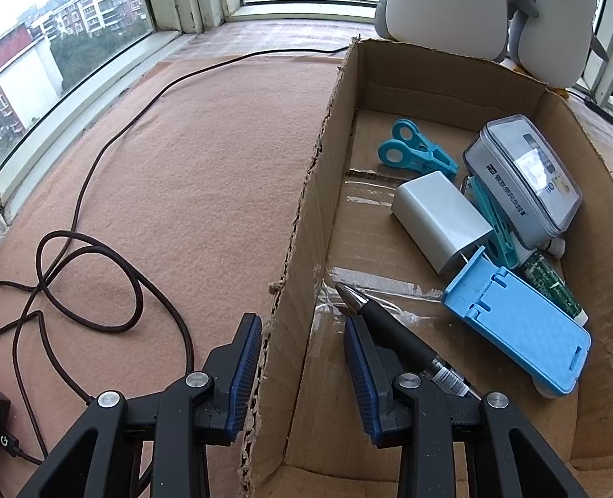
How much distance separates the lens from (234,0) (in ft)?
1.248

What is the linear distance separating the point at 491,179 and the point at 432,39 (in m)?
0.257

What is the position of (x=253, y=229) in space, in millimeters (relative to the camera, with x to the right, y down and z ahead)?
(-30, -11, 170)

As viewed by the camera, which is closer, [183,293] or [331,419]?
[331,419]

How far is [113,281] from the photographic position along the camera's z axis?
15.5 centimetres

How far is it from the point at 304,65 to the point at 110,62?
0.285 metres

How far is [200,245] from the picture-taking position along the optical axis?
0.166 meters

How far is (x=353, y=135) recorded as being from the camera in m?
0.202

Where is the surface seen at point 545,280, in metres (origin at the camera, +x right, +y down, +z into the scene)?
(0.130, 0.018, 0.126)

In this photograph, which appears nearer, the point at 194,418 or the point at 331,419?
the point at 194,418

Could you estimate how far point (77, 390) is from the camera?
10.3 centimetres

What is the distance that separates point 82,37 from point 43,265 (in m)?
0.320

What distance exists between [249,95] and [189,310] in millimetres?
203

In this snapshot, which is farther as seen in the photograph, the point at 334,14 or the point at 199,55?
the point at 334,14

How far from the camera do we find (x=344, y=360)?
0.126 metres

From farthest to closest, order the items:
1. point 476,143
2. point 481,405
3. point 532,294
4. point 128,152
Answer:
1. point 128,152
2. point 476,143
3. point 532,294
4. point 481,405

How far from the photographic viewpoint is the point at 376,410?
0.073m

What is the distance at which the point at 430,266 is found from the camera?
14.9 cm

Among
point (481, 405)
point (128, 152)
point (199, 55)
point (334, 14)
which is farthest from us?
point (334, 14)

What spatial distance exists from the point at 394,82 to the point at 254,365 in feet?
0.697

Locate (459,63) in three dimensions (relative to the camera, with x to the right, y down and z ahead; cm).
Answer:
(11.4, -13.7, 17.1)

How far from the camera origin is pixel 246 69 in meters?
0.283

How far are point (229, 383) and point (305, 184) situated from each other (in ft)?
0.221
